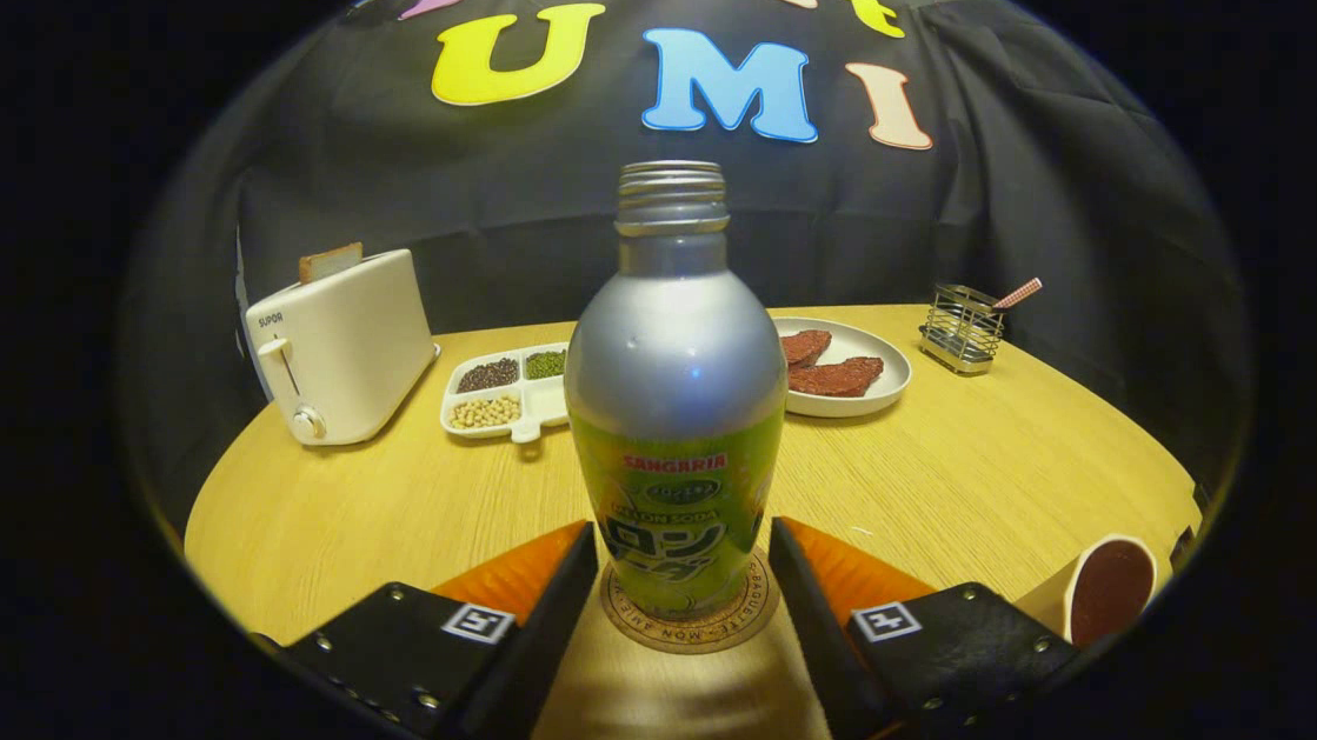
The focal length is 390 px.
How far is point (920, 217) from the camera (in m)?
0.682
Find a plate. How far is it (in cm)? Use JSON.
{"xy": [850, 345], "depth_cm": 41.8}
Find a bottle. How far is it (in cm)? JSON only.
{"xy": [672, 353], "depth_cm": 7.9}
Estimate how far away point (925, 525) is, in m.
0.188
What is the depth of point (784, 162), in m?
0.591
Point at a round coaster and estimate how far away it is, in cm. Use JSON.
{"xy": [699, 635], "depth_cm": 12.6}
